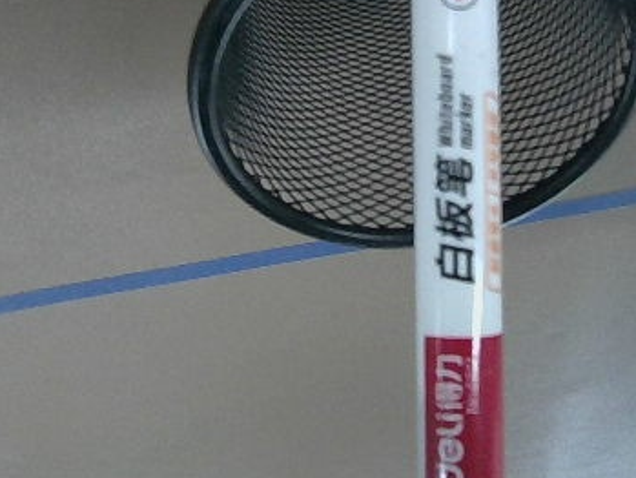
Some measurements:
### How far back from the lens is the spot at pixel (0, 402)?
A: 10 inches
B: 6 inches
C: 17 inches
C

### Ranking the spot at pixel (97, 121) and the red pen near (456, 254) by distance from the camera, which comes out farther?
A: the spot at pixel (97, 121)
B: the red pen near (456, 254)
A

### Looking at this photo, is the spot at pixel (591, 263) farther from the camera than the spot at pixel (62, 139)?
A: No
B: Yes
B

